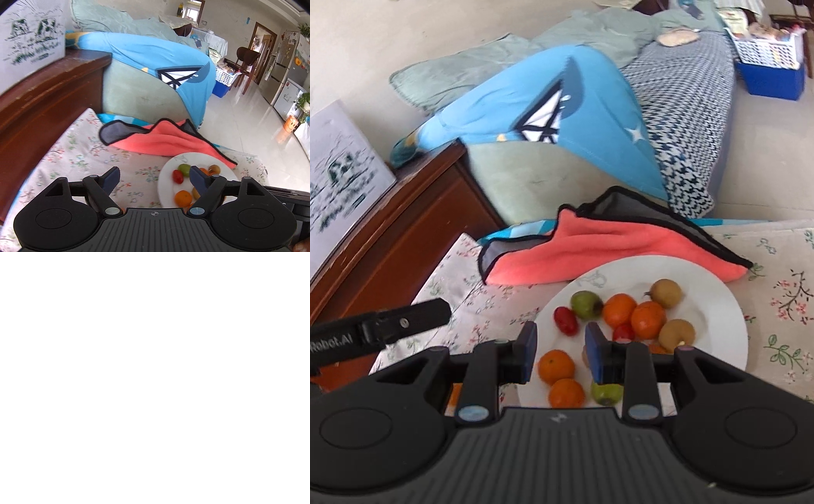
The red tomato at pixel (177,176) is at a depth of 11.0 inches.
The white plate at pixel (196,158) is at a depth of 13.4 inches.
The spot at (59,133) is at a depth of 10.7 inches.
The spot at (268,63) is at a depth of 110.2 inches.
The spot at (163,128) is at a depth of 14.4 inches.
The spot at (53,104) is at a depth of 8.8 inches.
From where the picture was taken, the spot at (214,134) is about 40.6 inches away.
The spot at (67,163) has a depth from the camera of 10.2 inches.
